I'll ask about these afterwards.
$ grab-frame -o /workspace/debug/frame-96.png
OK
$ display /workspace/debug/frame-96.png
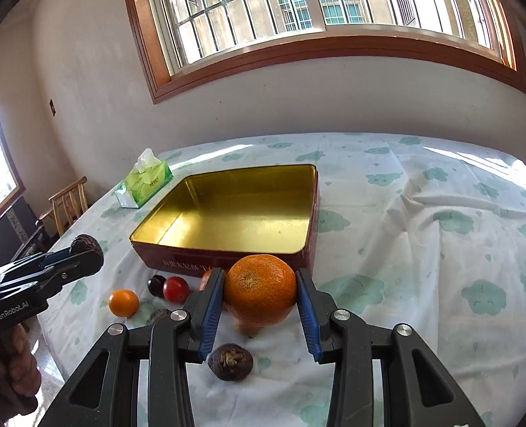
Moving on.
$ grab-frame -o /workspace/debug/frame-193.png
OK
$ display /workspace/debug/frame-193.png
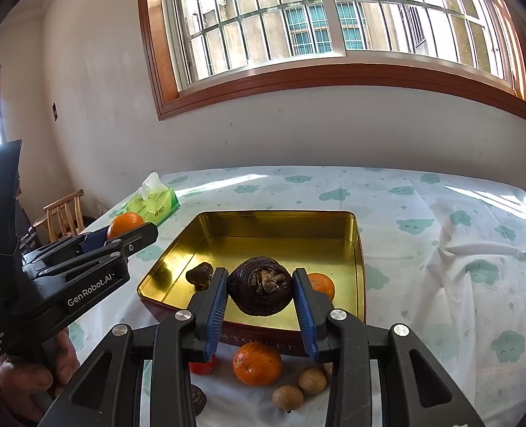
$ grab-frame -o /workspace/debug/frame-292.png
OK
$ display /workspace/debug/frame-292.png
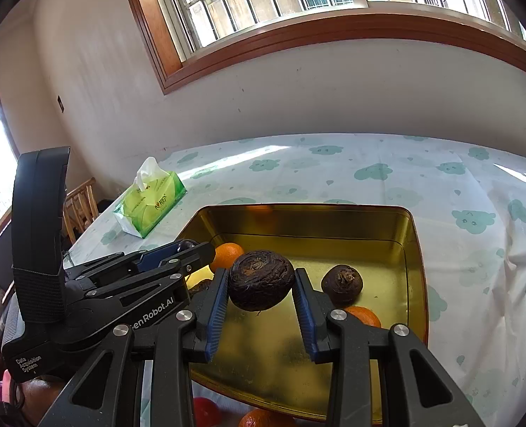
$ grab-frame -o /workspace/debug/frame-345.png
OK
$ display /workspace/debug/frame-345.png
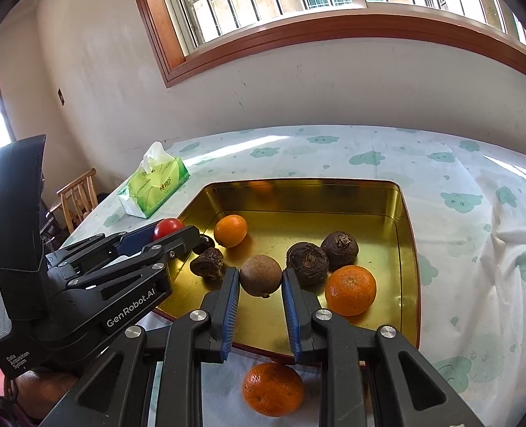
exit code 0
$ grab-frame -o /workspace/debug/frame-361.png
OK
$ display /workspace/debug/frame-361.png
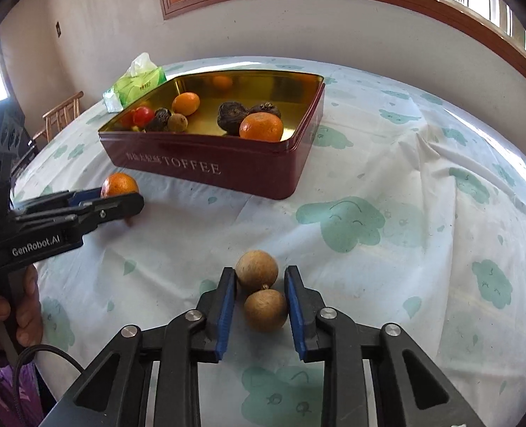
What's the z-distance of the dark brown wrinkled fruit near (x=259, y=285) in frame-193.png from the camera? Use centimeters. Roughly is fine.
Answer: 10 cm
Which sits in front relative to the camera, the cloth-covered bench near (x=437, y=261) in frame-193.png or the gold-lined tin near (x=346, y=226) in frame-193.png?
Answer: the cloth-covered bench
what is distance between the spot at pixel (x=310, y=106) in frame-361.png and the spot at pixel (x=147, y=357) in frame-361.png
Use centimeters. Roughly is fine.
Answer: 20 cm
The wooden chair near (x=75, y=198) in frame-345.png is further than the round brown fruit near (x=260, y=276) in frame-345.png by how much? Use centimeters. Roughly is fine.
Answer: 84 cm
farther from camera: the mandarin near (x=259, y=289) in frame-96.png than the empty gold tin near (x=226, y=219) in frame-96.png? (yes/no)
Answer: no
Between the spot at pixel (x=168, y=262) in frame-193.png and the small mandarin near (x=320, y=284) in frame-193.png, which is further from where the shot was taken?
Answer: the spot at pixel (x=168, y=262) in frame-193.png
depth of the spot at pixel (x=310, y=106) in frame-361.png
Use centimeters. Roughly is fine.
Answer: 16 cm
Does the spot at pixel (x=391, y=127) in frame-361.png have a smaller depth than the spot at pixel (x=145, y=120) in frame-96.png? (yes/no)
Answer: yes
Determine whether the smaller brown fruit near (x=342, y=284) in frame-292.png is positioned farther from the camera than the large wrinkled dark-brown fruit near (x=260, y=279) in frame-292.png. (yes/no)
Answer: yes
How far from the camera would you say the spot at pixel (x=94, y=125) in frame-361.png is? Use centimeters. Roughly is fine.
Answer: 34 cm
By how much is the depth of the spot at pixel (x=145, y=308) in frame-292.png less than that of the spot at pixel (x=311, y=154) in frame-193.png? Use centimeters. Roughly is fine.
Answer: 58 cm
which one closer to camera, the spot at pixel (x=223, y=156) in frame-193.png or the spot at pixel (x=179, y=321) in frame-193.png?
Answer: the spot at pixel (x=179, y=321) in frame-193.png
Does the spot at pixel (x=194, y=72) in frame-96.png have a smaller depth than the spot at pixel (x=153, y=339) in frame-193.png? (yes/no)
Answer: no
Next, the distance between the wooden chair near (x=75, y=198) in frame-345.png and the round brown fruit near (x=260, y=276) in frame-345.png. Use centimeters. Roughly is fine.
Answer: 142 cm
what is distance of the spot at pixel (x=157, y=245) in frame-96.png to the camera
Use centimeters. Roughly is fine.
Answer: 23 cm
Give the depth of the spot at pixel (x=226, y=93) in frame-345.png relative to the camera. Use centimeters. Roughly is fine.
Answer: 66 cm
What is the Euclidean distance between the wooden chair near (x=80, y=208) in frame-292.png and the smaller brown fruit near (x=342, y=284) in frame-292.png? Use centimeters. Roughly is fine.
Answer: 143 cm
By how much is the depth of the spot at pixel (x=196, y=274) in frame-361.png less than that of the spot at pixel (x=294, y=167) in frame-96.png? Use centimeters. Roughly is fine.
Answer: 18 cm
